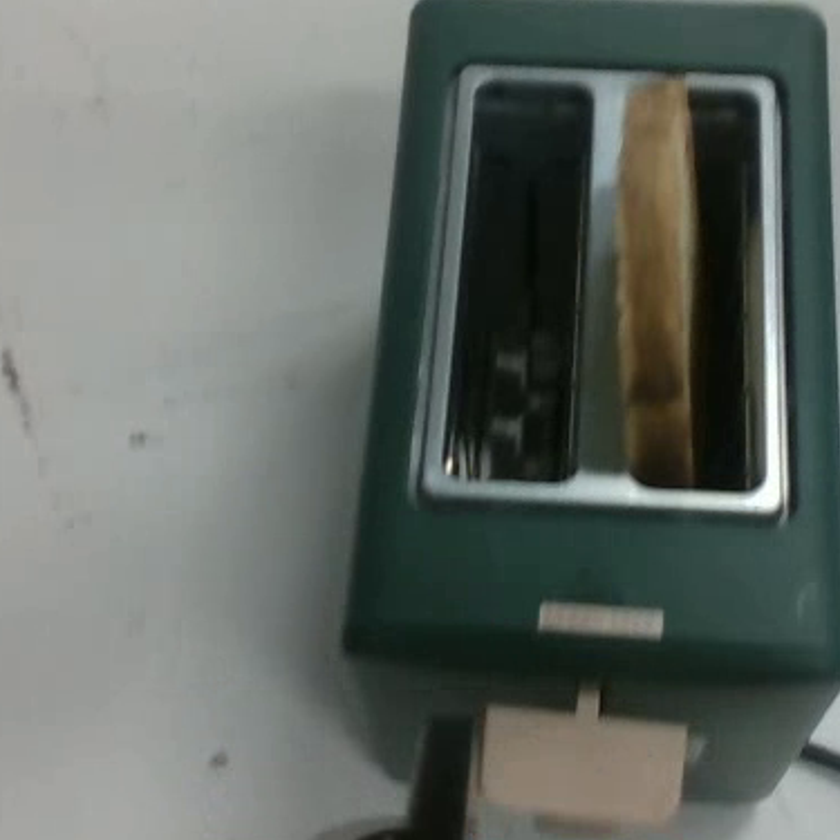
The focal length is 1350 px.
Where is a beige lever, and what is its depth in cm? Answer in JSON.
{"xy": [581, 769], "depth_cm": 33.0}
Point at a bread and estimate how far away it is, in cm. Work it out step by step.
Location: (657, 276)
Edge pixels: (656, 77), (656, 487)
Size in the image = 487 - 77 = 410 px
Real size ≈ 10.4 cm
Distance from the camera = focal length * real size / size in the image = 1350 * 10.4 / 410 = 34.2 cm
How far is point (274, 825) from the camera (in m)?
0.47
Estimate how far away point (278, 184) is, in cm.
58.3
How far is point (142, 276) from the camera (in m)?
0.56
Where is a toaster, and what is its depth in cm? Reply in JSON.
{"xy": [594, 579], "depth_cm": 33.5}
